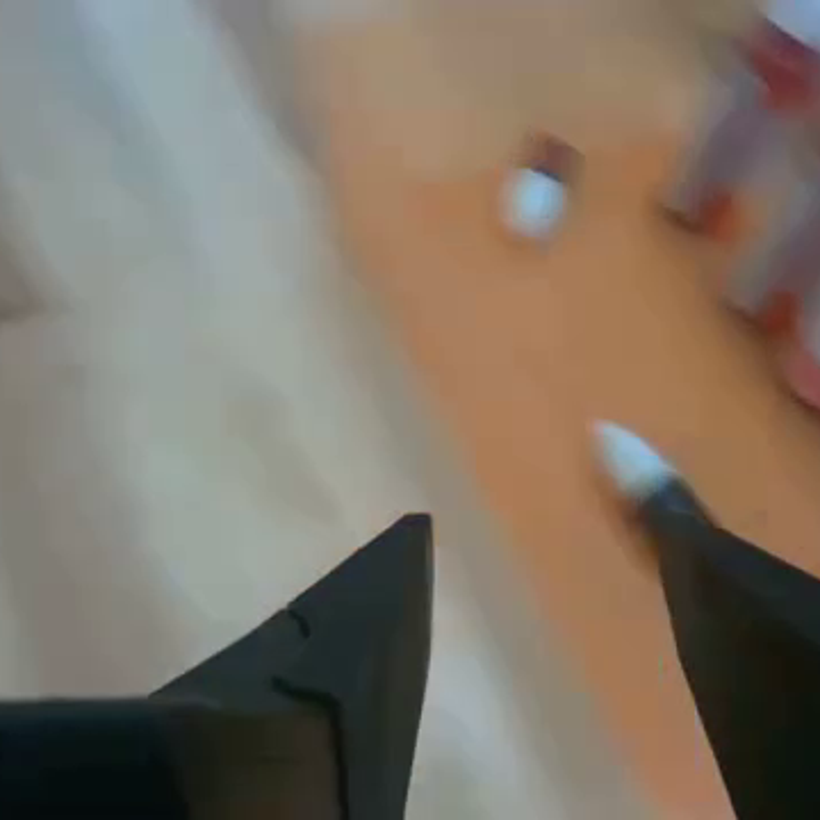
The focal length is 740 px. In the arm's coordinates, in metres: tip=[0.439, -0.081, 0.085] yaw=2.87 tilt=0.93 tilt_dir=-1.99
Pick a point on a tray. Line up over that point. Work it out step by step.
Tray: pixel (522, 342)
Where the gripper would land: (444, 684)
Error right in the image ≈ 0.023 m
Error up in the image ≈ 0.113 m
Image right, in the arm's axes = (cos(yaw), sin(yaw)) = (cos(2.87), sin(2.87)) = (-0.963, 0.268)
Image up, in the arm's axes = (-sin(yaw), cos(yaw)) = (-0.268, -0.963)
Move = error right × image right + error up × image up = 0.023 × (-0.963, 0.268) + 0.113 × (-0.268, -0.963) = (-0.052, -0.103) m
New position = tip + move = (0.439, -0.081) + (-0.052, -0.103) = (0.387, -0.184) m
Distance to move = √((-0.052)² + (-0.103)²) = 0.115 m
Lined up already (within 0.02 m)? 0.115 ≥ 0.02, so no
